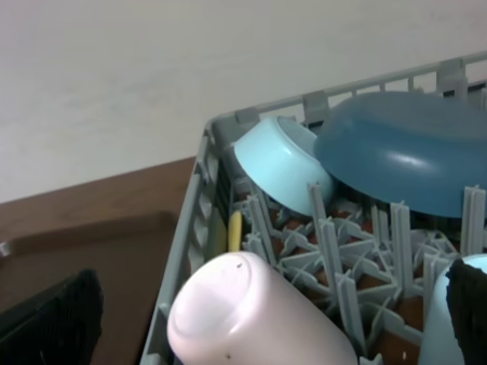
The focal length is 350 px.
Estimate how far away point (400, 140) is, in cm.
28.2
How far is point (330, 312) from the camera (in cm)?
27.2
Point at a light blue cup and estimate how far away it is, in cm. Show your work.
Location: (274, 149)
Edge pixels: (253, 128), (328, 202)
Size in the image = √((328 − 253)² + (202 − 128)²) = 105 px
Physical size ≈ 10.6 cm
Depth = focal length × physical size / size in the image = 350 × 10.6 / 105 = 35.3 cm
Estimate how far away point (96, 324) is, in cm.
9.3
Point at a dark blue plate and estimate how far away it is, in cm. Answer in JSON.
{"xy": [408, 145], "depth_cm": 27.7}
